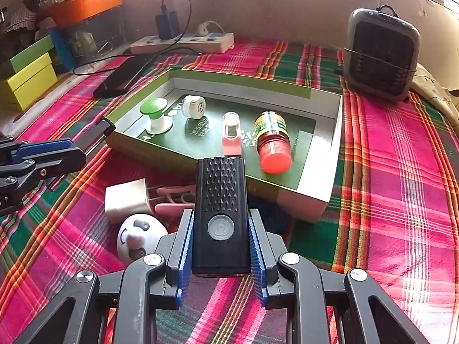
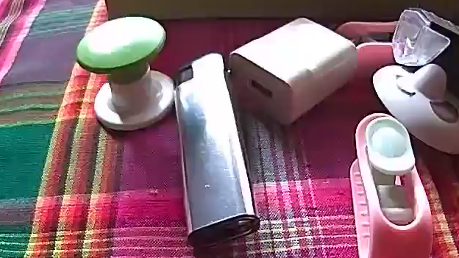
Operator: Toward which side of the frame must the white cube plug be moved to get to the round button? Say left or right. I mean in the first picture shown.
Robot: right
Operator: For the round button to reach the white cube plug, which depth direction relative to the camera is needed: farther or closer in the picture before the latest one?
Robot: farther
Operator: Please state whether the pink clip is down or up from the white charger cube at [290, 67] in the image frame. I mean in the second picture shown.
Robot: down
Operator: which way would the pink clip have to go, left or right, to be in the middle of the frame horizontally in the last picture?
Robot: left
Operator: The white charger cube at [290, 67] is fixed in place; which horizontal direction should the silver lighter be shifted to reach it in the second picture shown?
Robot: right
